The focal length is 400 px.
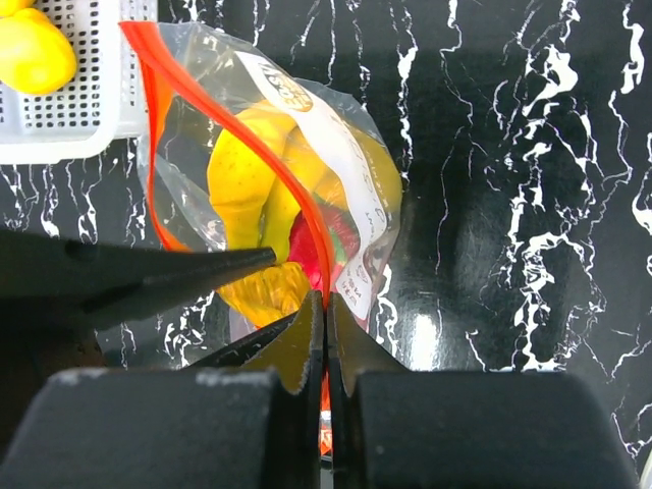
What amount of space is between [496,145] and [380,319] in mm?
187

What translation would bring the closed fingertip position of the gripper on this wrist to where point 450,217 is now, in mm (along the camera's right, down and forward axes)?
(109, -47, 206)

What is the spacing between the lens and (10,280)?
0.296ft

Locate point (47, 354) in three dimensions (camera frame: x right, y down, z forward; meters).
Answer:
(-0.086, 0.032, 0.119)

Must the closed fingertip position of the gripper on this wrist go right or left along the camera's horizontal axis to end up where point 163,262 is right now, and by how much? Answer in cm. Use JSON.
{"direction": "left", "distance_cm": 5.3}

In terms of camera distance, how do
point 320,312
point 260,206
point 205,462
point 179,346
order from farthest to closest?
1. point 179,346
2. point 260,206
3. point 320,312
4. point 205,462

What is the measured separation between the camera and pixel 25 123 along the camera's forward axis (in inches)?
18.03

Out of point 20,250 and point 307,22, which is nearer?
point 20,250

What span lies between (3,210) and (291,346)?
0.555 meters

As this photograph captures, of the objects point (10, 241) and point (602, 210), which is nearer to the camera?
point (10, 241)

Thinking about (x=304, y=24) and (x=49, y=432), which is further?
(x=304, y=24)

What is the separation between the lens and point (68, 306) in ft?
0.356

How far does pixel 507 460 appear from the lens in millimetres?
30

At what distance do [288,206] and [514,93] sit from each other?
0.848 ft

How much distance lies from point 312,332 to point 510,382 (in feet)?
0.240

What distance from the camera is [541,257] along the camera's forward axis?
0.340 m

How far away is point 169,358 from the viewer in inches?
17.37

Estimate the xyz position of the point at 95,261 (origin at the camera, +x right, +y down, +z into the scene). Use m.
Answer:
(-0.068, 0.004, 0.115)

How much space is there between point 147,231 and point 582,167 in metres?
0.424

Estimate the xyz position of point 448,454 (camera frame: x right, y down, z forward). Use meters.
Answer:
(0.009, 0.016, 0.030)

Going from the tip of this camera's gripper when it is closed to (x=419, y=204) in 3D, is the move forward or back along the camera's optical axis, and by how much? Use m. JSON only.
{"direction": "forward", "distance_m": 0.212}

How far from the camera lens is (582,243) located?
331mm

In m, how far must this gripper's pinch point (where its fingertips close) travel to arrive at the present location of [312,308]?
0.025

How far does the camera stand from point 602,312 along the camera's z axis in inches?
13.07

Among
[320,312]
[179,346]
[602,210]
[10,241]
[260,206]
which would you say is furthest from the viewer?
[179,346]

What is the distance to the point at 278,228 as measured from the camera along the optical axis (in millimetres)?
185

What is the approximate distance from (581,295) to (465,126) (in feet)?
0.574
